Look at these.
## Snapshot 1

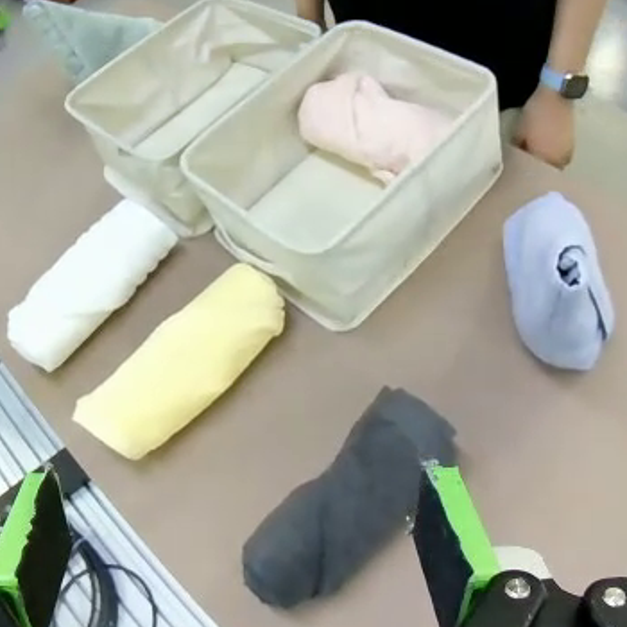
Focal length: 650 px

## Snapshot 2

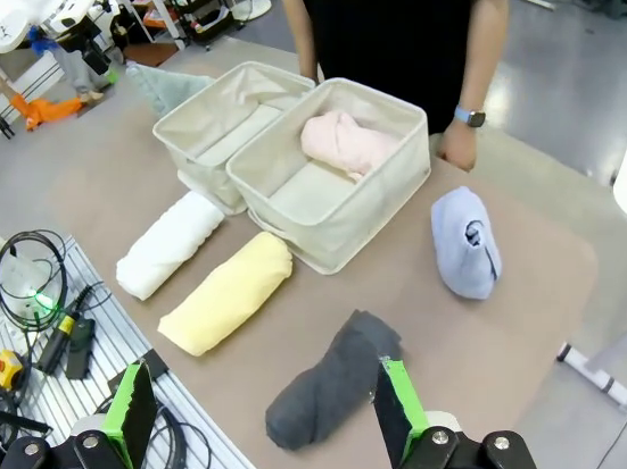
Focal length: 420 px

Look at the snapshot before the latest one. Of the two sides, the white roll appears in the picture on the left.
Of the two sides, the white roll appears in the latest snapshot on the left.
